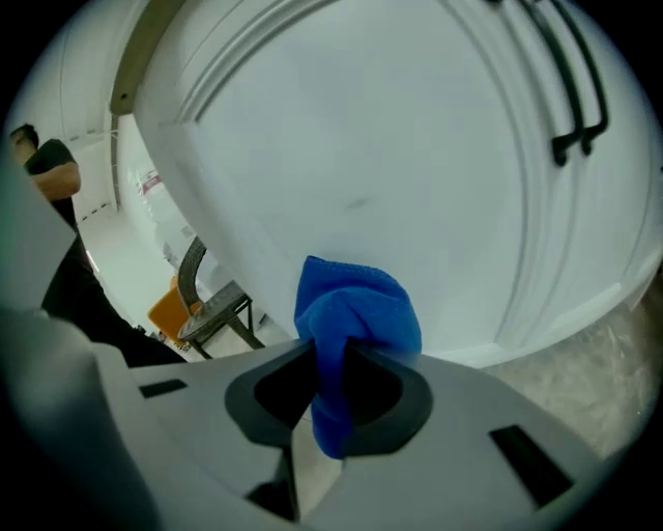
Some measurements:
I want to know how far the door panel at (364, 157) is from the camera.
73 millimeters.
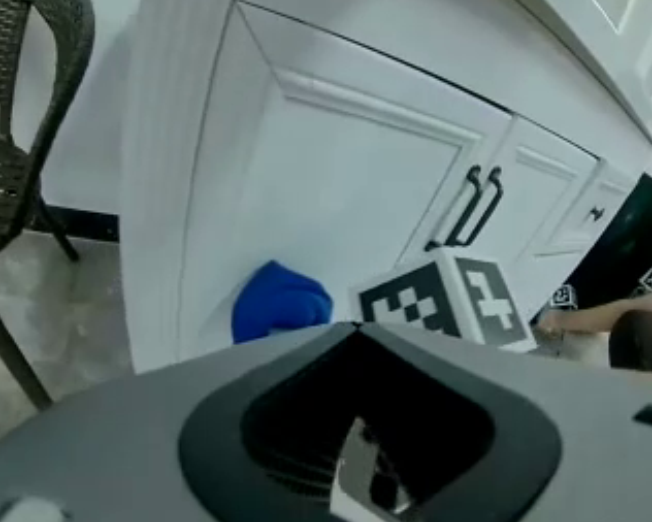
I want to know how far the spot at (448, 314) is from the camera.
153 millimeters.
